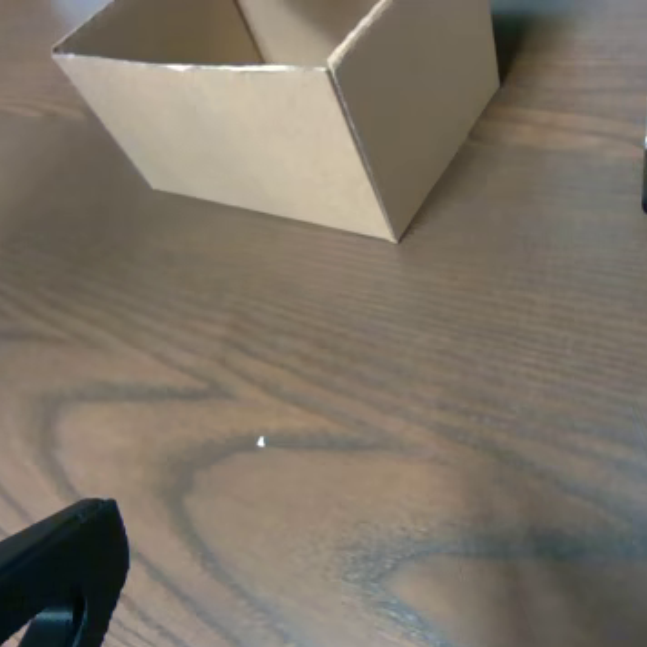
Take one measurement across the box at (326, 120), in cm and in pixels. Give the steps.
Actual size ≈ 21.2 cm
Opposite edges: (102, 120), (475, 120)
Size in the image = 475 - 102 = 373 px
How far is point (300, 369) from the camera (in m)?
0.267
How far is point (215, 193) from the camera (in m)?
0.348
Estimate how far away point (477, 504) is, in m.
0.210
